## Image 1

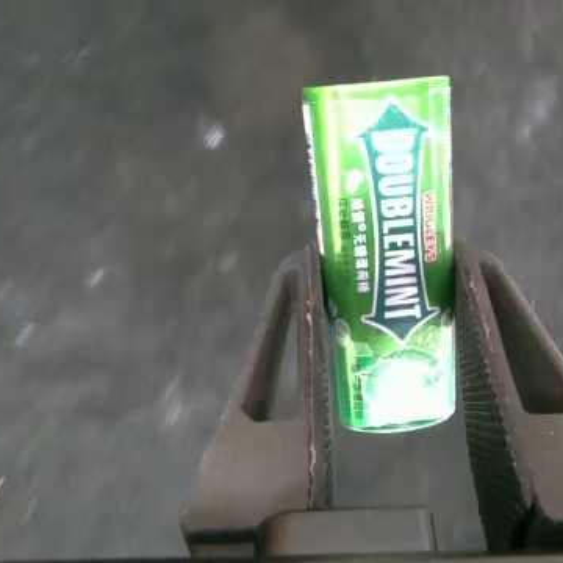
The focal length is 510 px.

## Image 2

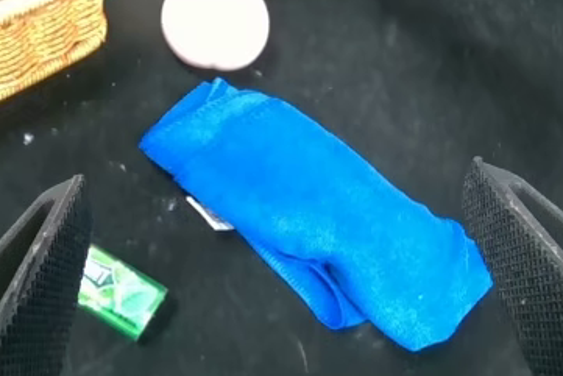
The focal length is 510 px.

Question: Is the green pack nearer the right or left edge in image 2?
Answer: Left

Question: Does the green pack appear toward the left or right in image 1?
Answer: Right

